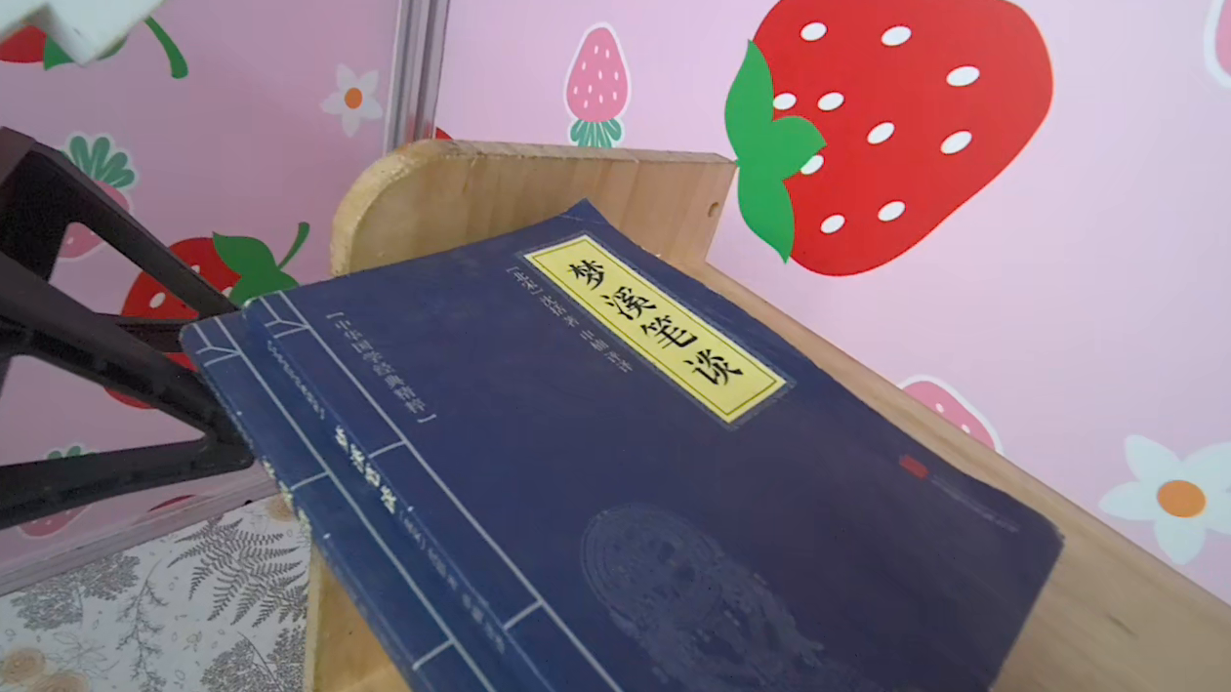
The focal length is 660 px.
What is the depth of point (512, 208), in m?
0.246
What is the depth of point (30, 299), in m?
0.143
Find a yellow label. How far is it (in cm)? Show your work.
Pixel: (664, 333)
Edge pixels: (547, 248), (759, 403)
Span in the image = sqrt((759 - 547)^2 + (403 - 248)^2) = 263 px
True span ≈ 8.5 cm
Depth = focal length * true span / span in the image = 660 * 8.5 / 263 = 21.3 cm
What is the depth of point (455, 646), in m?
0.120
